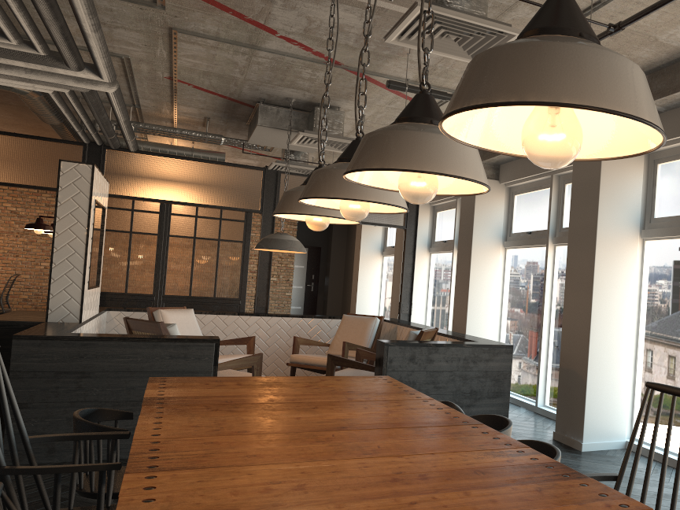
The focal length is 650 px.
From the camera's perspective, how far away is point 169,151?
992cm

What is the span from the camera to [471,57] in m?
4.00

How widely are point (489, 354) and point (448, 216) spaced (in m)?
4.88

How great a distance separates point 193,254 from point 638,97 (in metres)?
9.71

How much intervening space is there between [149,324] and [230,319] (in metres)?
2.94

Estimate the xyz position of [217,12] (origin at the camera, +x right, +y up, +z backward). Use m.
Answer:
(-0.79, 1.68, -5.05)

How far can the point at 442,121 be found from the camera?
3.27 ft

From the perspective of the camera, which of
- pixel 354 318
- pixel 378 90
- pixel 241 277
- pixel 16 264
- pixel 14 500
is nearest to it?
pixel 14 500

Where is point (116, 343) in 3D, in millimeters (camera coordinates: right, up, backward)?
(-1426, -602, -5021)

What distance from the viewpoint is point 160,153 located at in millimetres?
9183

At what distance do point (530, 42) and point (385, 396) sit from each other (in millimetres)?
2350

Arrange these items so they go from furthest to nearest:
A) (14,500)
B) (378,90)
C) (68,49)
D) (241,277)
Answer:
1. (241,277)
2. (378,90)
3. (68,49)
4. (14,500)

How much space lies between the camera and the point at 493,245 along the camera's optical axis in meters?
7.97

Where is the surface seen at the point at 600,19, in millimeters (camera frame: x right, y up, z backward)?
(1624, 1535, -3996)

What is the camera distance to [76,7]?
13.9 feet

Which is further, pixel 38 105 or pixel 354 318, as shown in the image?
pixel 354 318

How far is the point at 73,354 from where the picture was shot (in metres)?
4.97

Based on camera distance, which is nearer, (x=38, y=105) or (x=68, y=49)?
(x=68, y=49)

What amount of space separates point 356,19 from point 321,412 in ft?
10.0

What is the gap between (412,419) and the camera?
2.51 meters

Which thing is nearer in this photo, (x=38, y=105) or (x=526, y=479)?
(x=526, y=479)

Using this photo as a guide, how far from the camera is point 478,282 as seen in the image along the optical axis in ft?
26.0

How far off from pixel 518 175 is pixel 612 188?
7.72 feet
